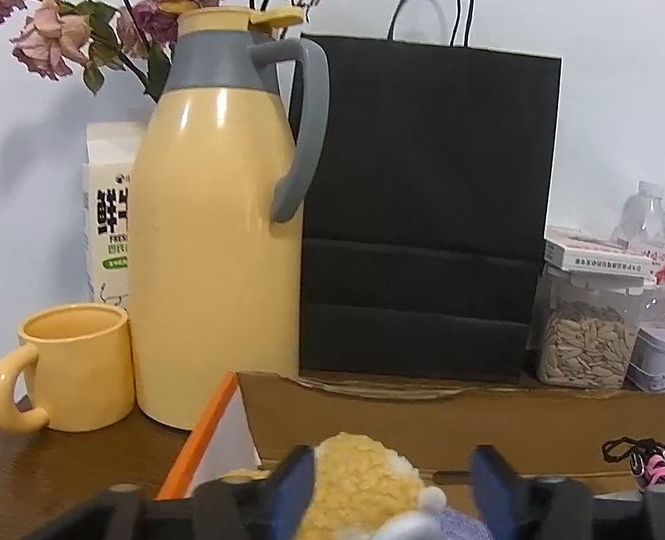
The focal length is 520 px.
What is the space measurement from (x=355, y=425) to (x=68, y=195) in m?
0.514

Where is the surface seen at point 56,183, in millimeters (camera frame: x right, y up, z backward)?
(-372, 124, -617)

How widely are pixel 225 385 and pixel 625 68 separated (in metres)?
0.573

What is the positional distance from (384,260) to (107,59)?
1.096ft

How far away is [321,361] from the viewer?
50.8cm

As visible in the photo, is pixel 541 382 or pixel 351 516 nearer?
pixel 351 516

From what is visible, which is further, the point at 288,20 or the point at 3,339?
the point at 3,339

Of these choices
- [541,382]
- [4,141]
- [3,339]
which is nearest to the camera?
[541,382]

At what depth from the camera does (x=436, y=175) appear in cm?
47.1

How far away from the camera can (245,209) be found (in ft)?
1.142

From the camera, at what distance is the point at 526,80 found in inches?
17.16

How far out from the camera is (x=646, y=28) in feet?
1.670

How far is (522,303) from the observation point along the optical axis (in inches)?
18.76

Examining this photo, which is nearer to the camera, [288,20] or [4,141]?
[288,20]

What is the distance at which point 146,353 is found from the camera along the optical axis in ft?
1.219

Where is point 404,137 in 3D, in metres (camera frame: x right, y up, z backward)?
(0.065, 0.125, -0.471)

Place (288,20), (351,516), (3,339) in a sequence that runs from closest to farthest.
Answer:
(351,516)
(288,20)
(3,339)

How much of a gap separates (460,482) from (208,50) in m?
0.349

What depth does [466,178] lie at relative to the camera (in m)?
0.466

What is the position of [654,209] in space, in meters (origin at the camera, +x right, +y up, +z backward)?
(0.379, 0.082, -0.527)

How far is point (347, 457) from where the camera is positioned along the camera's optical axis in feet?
0.677

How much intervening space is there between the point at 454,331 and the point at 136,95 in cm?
46.9

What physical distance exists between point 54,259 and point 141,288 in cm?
36.6
